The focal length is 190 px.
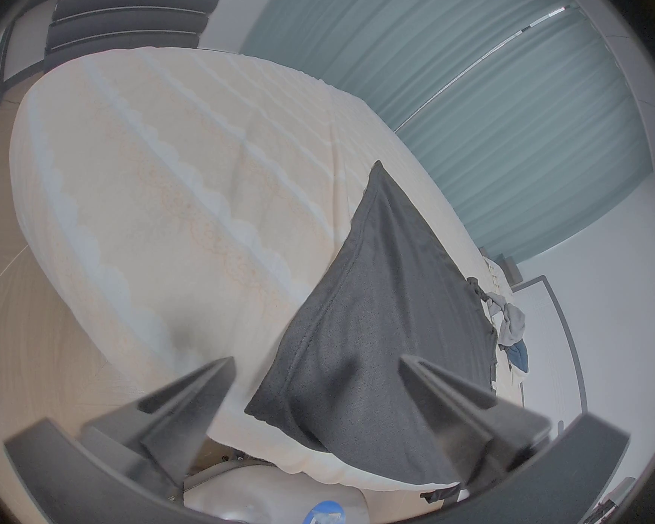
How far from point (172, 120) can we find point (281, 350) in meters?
0.203

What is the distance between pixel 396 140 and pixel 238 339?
1.143 metres

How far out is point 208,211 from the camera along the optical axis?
0.355 ft

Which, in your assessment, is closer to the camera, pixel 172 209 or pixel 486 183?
pixel 172 209

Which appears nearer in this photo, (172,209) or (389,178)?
(172,209)

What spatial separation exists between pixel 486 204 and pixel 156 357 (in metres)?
1.953

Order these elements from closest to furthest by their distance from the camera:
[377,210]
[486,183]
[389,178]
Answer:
[377,210]
[389,178]
[486,183]

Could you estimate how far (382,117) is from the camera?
125.9cm

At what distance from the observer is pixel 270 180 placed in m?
0.159

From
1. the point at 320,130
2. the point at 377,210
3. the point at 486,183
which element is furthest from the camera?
the point at 486,183

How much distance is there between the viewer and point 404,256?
0.809 feet

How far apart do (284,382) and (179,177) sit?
0.473 feet

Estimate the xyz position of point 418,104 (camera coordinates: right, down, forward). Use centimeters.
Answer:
(67.5, -113.8, 111.2)

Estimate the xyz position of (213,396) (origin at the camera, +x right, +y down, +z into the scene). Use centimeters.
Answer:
(-4.8, 5.8, 6.5)

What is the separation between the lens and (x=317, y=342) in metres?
0.117

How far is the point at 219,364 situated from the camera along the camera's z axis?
0.245 feet

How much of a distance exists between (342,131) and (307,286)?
1.236 ft

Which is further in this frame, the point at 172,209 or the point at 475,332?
the point at 475,332

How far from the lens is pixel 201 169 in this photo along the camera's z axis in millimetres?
116

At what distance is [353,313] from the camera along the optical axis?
0.146 meters

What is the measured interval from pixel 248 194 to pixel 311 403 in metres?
0.148

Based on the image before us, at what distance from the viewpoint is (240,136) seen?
0.160m

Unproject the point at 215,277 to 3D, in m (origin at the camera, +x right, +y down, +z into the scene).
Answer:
(-0.061, 0.008, 0.097)
